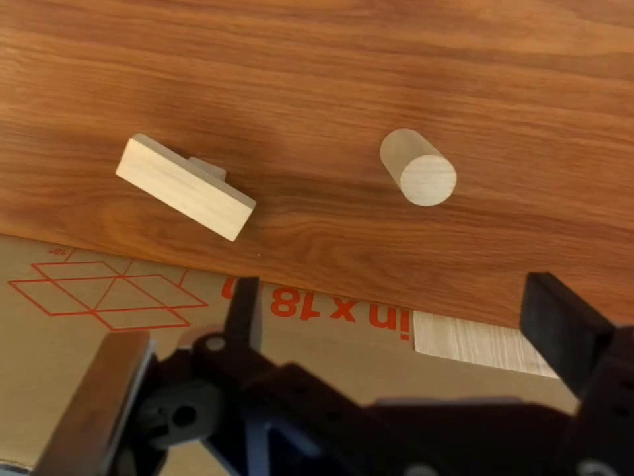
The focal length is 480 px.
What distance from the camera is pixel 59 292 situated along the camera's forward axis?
1.225ft

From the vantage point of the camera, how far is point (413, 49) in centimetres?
30.4

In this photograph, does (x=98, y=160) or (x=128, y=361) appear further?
(x=98, y=160)

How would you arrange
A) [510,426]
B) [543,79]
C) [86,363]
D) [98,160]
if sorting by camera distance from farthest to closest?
[98,160], [86,363], [543,79], [510,426]

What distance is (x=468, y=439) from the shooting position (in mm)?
87

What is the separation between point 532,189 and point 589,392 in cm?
26.9

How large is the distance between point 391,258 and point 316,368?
3.93 inches

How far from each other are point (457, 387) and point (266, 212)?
7.40 inches

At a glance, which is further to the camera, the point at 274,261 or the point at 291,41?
the point at 274,261

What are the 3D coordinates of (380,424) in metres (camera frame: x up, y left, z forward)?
(-0.030, -0.010, 0.079)

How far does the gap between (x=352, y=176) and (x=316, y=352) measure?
0.13 metres

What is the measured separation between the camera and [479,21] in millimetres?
293

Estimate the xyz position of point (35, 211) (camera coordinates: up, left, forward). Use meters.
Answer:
(0.022, 0.229, 0.392)

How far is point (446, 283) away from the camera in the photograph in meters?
0.37

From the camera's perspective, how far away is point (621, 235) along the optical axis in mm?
340

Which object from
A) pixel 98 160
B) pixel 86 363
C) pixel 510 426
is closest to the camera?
pixel 510 426

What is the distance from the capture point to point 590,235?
0.34 m

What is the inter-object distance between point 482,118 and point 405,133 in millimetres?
51

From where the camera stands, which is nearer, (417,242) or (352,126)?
(352,126)

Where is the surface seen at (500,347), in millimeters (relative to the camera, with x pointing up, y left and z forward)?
(-84, -141, 375)

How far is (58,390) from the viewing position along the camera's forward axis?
0.31 metres

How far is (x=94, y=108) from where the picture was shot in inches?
13.61

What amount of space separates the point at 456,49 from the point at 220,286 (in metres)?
0.25
